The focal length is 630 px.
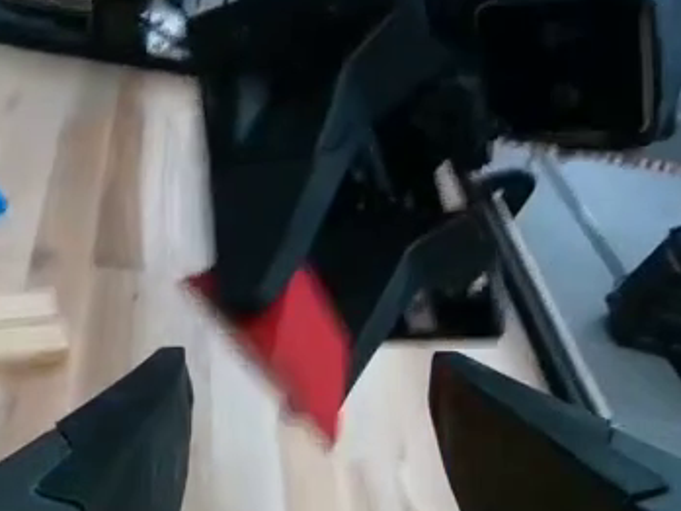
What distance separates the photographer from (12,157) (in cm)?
49.8

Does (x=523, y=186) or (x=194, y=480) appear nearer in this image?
(x=194, y=480)

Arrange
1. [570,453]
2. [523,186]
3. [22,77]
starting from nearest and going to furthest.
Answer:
1. [570,453]
2. [22,77]
3. [523,186]

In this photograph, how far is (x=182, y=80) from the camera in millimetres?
662

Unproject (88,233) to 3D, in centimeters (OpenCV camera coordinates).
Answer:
(-19.4, -1.7, 46.9)

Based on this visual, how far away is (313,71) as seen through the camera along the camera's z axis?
0.151 metres

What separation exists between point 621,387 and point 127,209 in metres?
1.737

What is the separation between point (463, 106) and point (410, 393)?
32.1 cm

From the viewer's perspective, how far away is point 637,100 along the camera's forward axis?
0.173 meters

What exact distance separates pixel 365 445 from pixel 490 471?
0.350 metres

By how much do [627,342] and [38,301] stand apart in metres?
1.927

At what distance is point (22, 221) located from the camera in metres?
0.455

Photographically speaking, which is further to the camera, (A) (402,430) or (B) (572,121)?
(A) (402,430)

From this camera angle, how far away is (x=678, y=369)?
202.4 centimetres

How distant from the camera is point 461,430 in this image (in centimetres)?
9.7

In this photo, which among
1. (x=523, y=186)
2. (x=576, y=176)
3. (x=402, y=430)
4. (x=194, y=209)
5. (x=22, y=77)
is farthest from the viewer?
(x=576, y=176)

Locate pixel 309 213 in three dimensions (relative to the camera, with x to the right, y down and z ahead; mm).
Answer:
(-7, -8, 129)

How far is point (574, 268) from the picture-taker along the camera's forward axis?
221.8 cm

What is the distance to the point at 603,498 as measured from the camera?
0.066 meters

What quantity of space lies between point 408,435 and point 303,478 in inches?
3.42

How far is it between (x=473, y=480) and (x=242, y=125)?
93 mm

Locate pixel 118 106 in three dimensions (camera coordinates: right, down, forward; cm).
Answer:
(-21.6, -14.5, 59.5)

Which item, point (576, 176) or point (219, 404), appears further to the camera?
point (576, 176)
